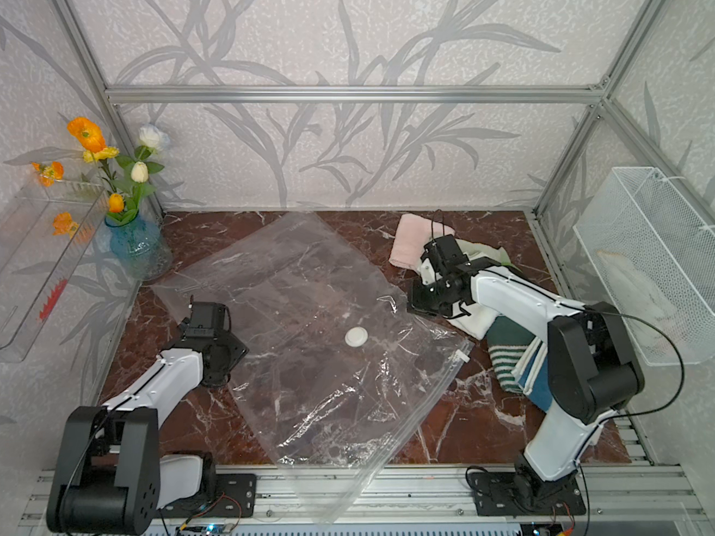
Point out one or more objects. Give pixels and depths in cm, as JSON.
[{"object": "orange white artificial flowers", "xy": [128, 174], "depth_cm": 91.1}, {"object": "blue glass vase", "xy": [137, 245], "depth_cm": 98.6}]
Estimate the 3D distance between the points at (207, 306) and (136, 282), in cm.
49.7
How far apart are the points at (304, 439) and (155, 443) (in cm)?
42.4
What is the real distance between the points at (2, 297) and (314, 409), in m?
0.612
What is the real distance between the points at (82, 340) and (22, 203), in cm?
34.6
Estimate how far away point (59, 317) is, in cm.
84.0
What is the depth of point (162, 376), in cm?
54.3
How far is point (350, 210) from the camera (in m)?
1.257
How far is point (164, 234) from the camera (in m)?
1.178
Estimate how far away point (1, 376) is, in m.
0.695
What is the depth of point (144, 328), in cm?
98.2
